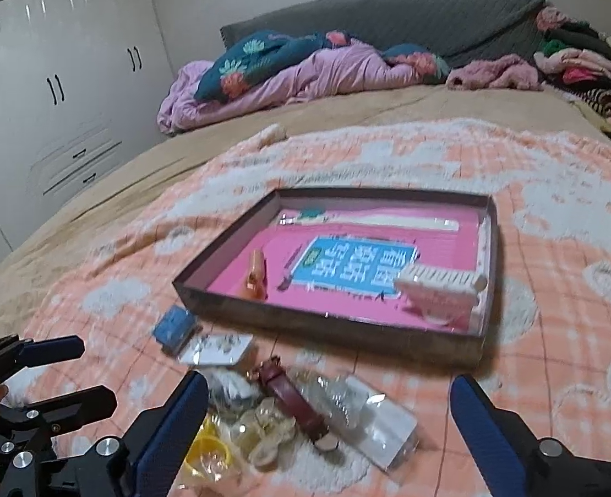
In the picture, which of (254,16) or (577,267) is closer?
(577,267)

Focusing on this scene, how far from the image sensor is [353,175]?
1.866 ft

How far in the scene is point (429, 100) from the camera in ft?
3.52

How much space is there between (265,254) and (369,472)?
286mm

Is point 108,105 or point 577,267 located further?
point 108,105

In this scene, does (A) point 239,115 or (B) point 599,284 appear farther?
(A) point 239,115

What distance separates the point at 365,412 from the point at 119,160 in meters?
2.72

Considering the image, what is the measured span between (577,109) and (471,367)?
1183mm

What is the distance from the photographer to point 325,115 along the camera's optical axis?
1116 mm

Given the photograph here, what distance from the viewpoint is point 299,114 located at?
4.047 feet

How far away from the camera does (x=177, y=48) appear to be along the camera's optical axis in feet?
8.23

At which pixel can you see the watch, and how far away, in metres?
(292, 402), 0.217 metres

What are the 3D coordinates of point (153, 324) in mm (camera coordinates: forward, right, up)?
(354, -177, -82)

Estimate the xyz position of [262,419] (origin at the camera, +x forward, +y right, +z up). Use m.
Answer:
(0.212, -0.031, -0.118)

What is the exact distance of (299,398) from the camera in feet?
0.72

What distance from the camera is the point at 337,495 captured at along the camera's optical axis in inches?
6.83

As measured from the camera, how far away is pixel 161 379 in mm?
289

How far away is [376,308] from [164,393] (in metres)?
0.21
